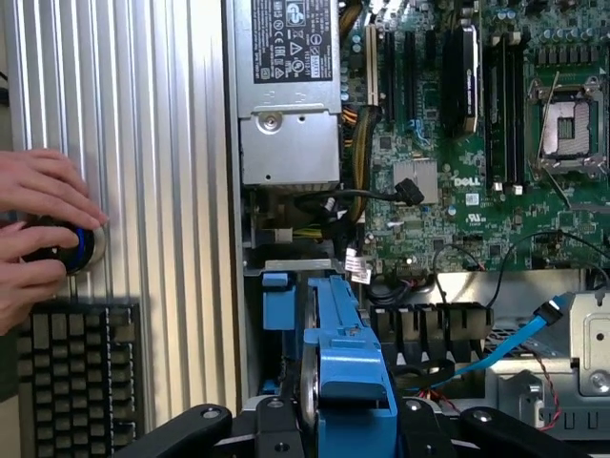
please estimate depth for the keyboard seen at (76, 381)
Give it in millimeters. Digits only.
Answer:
385
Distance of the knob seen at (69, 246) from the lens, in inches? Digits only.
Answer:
14.4
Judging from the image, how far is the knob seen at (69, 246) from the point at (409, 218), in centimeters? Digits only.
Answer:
34.2
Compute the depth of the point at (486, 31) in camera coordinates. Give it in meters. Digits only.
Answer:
0.374
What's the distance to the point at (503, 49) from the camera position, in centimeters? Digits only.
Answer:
34.8
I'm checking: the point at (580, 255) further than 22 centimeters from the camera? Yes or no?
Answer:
yes
